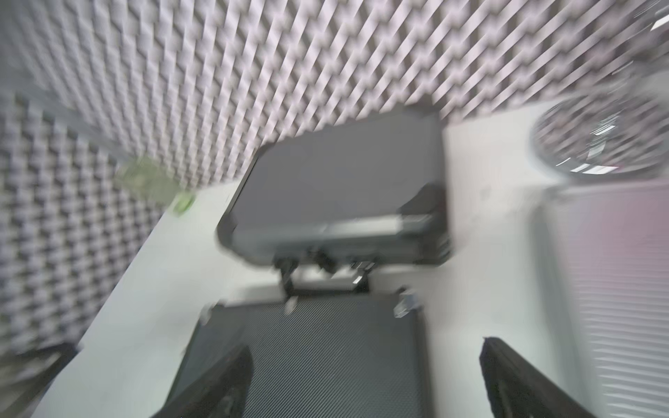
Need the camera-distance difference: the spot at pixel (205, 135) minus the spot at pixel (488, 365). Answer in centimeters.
About 47.7 cm further away.
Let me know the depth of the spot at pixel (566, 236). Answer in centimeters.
The depth is 21.5 cm.
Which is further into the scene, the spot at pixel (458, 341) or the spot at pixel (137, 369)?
The spot at pixel (137, 369) is the farther one.
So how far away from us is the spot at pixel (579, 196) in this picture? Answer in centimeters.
22.8 cm.
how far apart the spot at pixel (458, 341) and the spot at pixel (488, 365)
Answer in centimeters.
~18.7 cm
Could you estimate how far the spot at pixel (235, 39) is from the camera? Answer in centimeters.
It's roughly 40.4 cm from the lens.
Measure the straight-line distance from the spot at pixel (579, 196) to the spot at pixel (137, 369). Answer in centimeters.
About 61.9 cm, straight-line.
